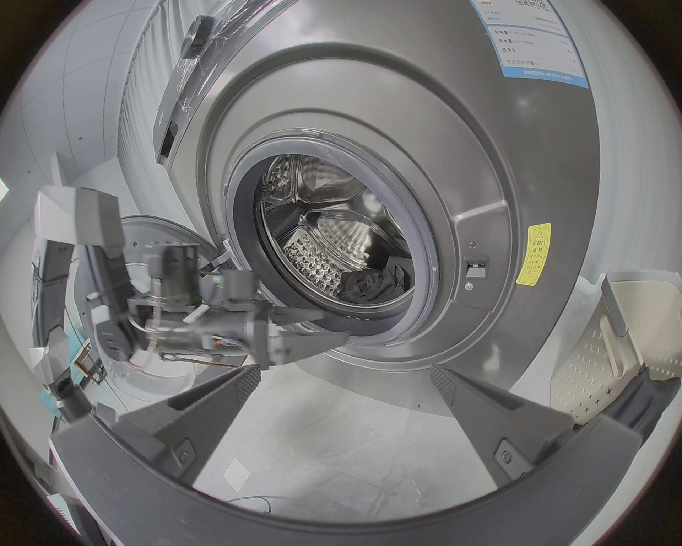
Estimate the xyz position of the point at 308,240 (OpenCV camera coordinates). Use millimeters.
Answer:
(-110, -104, 592)

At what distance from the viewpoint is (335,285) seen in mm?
519

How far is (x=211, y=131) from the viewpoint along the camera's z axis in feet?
0.552

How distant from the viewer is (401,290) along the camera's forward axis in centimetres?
39.9

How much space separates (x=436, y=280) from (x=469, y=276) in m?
0.030

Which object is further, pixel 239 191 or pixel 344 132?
pixel 239 191

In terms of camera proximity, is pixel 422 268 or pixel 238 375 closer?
pixel 238 375

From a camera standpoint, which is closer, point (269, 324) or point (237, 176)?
point (269, 324)

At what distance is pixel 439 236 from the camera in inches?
5.59

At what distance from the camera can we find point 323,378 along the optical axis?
0.575m

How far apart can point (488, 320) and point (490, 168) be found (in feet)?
0.482

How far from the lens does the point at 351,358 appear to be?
0.352 meters

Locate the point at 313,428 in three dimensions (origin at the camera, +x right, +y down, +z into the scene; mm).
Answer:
(-87, 473, 451)

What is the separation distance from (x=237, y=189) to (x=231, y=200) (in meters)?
0.028

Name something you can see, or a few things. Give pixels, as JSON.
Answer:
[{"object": "basket", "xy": [624, 335]}, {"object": "open door", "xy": [142, 249]}]

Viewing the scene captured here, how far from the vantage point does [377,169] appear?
13.0cm

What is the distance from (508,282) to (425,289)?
0.257ft

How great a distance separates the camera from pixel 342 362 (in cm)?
38.4
